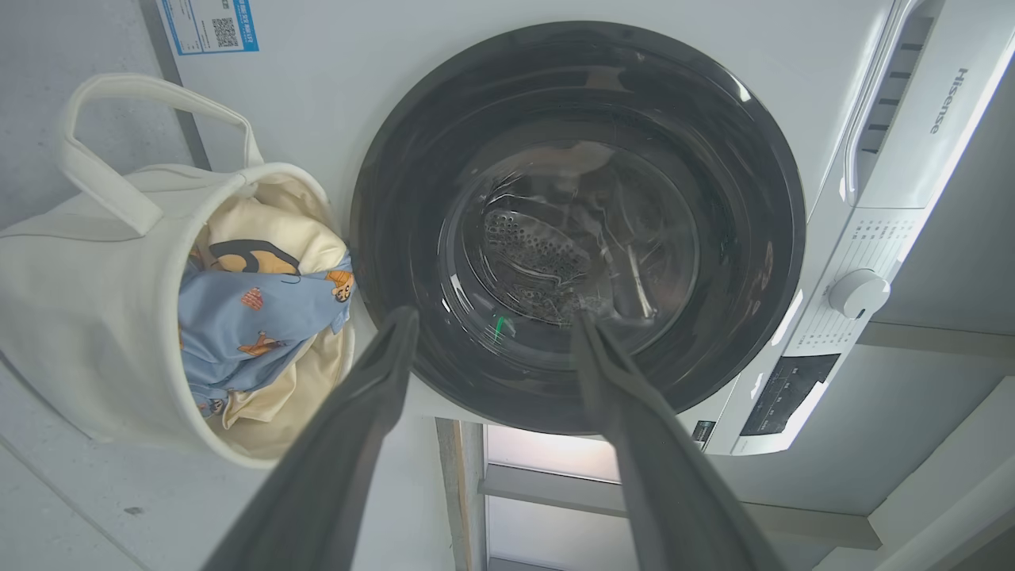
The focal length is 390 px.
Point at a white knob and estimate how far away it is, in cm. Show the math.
Location: (858, 294)
Opposite edges: (843, 315), (874, 272)
Apparent size = √((874 − 843)² + (315 − 272)²) = 53 px
Physical size ≈ 5.7 cm
Distance = focal length × physical size ÷ apparent size = 390 × 5.7 ÷ 53 = 41.9 cm
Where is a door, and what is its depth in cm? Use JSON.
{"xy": [396, 198], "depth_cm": 43.1}
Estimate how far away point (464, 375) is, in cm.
54.8
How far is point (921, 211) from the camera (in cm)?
38.8
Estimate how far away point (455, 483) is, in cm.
180.6
